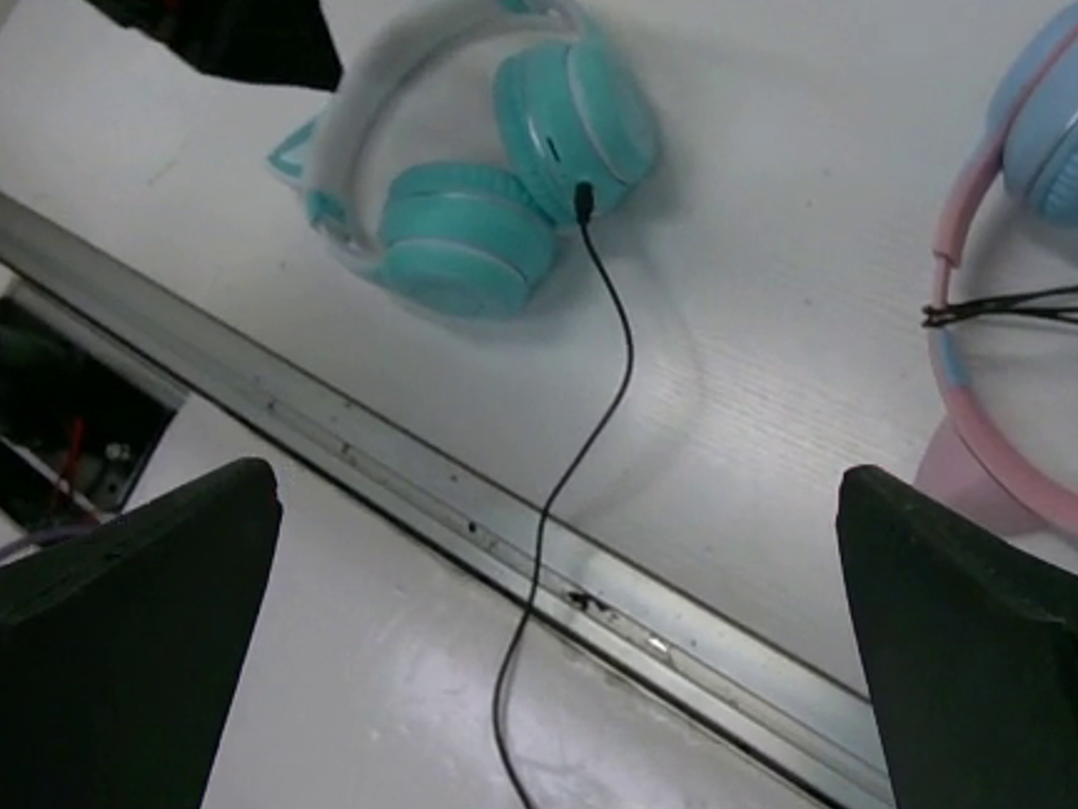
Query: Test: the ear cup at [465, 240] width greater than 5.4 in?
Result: No
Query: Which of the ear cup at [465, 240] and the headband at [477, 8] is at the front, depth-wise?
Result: ear cup
